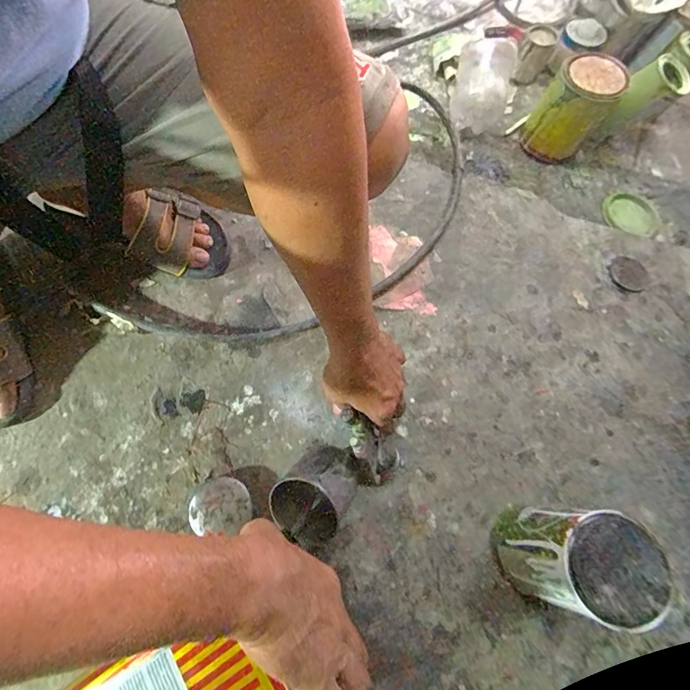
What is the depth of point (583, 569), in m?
0.44
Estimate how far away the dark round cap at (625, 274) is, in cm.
68.1
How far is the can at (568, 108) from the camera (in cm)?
75.9
